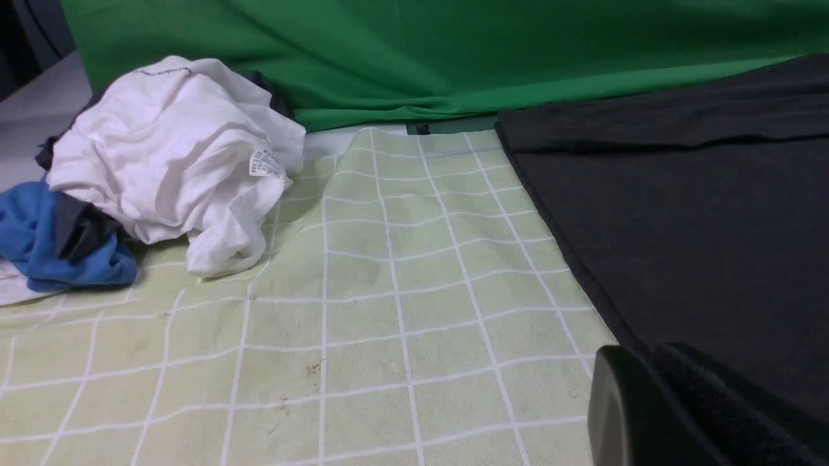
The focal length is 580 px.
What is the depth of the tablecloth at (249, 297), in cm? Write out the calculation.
True size ≈ 35.8 cm
Edge pixels: (62, 297), (586, 297)
Size in pixels = 586 - 62 = 524 px
Depth = focal length × true size / size in pixels = 580 × 35.8 / 524 = 39.6 cm
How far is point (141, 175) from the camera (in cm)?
43.2
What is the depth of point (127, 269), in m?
0.414
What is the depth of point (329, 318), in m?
0.362
